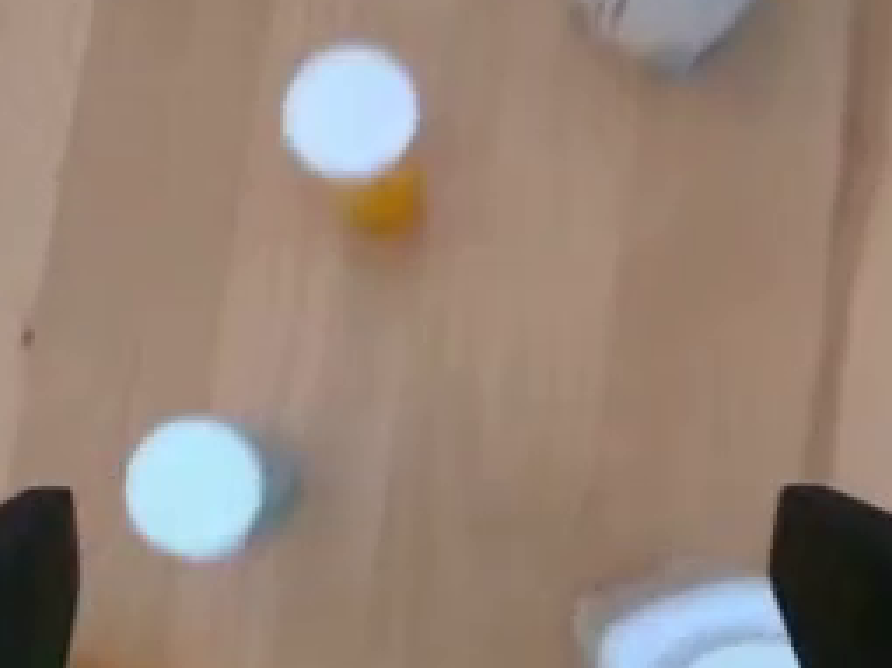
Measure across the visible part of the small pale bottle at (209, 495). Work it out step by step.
True size ≈ 2.7 cm
Edge pixels: (209, 417), (209, 561)
Size in pixels = 561 - 417 = 144 px
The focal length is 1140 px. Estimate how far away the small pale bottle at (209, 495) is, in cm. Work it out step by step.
Depth = focal length * true size / size in pixels = 1140 * 2.7 / 144 = 21.4 cm
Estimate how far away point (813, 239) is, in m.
0.260
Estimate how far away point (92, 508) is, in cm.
27.5
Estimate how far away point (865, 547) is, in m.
0.090
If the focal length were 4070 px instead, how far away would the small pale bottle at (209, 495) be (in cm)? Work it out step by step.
Depth = focal length * true size / size in pixels = 4070 * 2.7 / 144 = 76.3 cm
